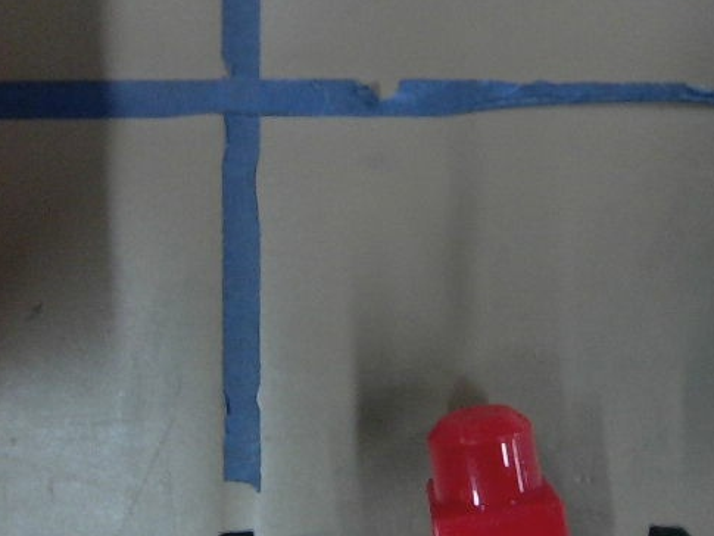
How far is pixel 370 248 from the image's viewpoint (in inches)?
7.27

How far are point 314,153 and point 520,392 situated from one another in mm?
86

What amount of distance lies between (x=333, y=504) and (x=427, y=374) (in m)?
0.044

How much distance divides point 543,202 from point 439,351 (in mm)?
49

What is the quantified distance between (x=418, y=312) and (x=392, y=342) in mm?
11

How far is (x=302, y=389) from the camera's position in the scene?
18.6 cm

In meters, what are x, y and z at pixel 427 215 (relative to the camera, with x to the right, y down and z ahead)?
(0.019, -0.014, 0.184)

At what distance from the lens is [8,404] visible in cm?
19.1

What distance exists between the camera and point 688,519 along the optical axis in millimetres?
181

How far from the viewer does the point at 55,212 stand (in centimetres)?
18.9

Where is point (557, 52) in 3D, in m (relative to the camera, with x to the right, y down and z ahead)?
(0.053, -0.058, 0.181)

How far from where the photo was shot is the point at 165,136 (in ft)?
0.614

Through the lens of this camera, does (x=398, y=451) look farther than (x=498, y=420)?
Yes

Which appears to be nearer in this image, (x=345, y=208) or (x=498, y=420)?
(x=498, y=420)

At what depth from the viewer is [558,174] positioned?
0.181m

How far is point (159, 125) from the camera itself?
0.614 feet

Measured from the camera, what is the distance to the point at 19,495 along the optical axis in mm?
191

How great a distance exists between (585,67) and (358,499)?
0.133m

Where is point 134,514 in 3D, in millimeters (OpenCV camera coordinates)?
(-61, 68, 189)

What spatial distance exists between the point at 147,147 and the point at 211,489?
9.4 centimetres
